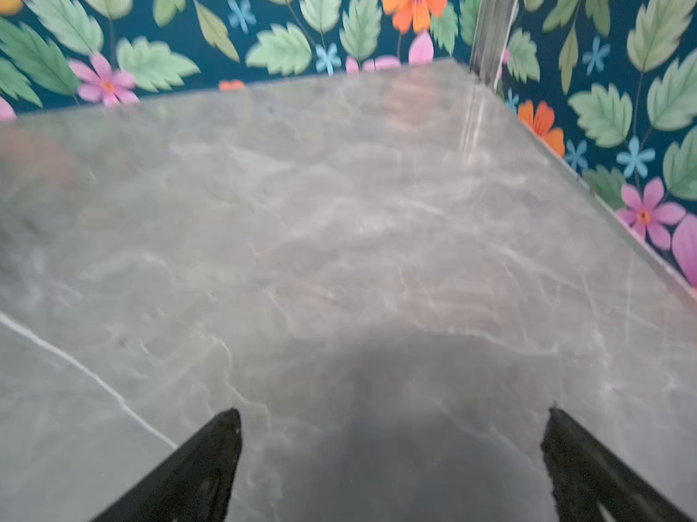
how far apart the surface at x=281, y=180 and the surface at x=459, y=127
Use centimetres. Roughly is fine.
about 19 centimetres
Find the real distance, not the image one, between the surface at x=378, y=100 and the surface at x=652, y=419. Use centimetres. Roughly is fine.
about 35 centimetres
Which is farther away in this picture, the surface at x=459, y=127 or the surface at x=409, y=267?
the surface at x=459, y=127
I'd like to know which is nearer the camera: the surface at x=629, y=337 or the surface at x=138, y=261.
the surface at x=629, y=337
what's the real distance the surface at x=409, y=267 to the surface at x=138, y=261
Use centimetres. Roughly is fine.
about 19 centimetres
What's the distance from my viewpoint to the surface at x=652, y=419? Use centimetres. Roughly is fine.
about 14 centimetres
